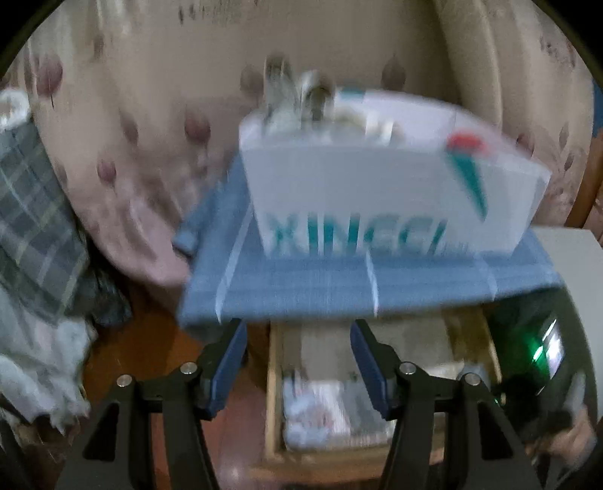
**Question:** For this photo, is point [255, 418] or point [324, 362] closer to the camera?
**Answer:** point [324, 362]

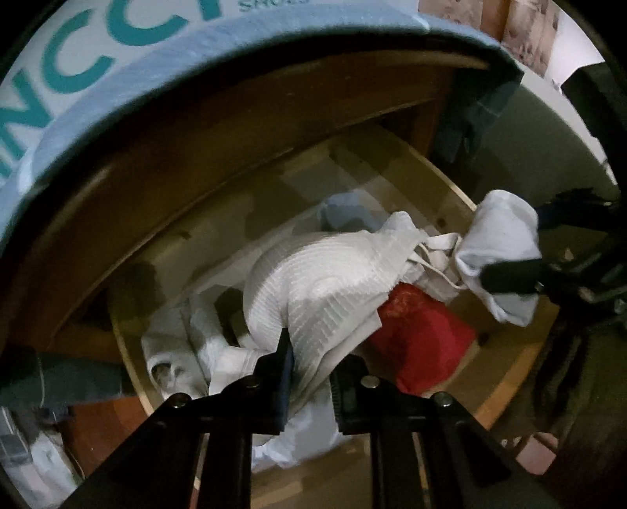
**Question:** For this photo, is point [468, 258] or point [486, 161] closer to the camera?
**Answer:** point [468, 258]

